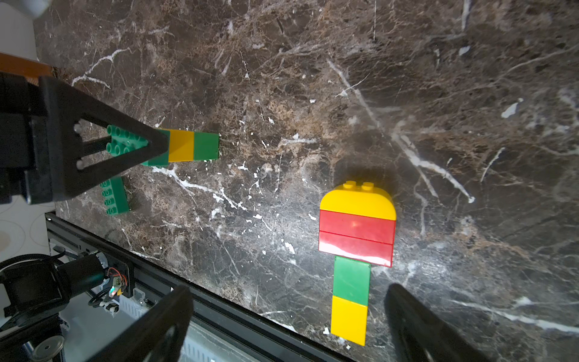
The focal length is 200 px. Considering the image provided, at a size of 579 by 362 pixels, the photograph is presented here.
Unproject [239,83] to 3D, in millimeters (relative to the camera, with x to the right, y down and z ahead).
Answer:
(-60, -110, 249)

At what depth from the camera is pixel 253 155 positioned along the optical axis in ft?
0.83

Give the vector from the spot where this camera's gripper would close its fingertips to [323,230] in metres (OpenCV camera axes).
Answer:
(0.032, -0.006, 0.096)

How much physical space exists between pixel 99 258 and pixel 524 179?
0.65 meters

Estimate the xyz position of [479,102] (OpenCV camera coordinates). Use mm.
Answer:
(149, -56, 158)

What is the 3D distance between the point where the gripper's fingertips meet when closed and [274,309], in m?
0.20

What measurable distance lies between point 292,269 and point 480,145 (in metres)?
0.21

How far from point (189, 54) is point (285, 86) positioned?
0.16m

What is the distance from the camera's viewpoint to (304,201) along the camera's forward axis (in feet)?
0.76

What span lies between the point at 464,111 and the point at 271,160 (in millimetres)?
183

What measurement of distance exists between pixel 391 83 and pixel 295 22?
0.12 metres

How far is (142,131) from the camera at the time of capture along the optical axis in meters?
0.16

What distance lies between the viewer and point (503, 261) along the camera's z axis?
163 millimetres

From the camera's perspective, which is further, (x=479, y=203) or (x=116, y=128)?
(x=116, y=128)

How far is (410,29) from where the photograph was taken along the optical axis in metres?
0.17

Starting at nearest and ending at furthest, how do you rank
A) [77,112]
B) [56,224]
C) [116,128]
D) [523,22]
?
[77,112]
[523,22]
[116,128]
[56,224]

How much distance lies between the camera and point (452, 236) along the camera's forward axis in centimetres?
17.5

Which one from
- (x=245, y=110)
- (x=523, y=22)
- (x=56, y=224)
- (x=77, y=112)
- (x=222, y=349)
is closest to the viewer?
(x=77, y=112)

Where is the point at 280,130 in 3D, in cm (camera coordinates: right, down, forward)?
(-1.0, -5.3, 23.3)

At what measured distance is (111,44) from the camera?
350 millimetres

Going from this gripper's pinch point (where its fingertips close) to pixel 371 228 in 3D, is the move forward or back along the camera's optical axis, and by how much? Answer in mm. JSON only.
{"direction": "forward", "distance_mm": 77}

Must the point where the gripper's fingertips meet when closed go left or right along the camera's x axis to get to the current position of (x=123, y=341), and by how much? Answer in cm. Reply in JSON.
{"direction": "left", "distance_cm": 5.1}

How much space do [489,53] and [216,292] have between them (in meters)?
0.40

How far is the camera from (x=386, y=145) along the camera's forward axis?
0.19 meters

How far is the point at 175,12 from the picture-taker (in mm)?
280

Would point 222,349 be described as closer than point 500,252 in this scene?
No

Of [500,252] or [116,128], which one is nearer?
[500,252]
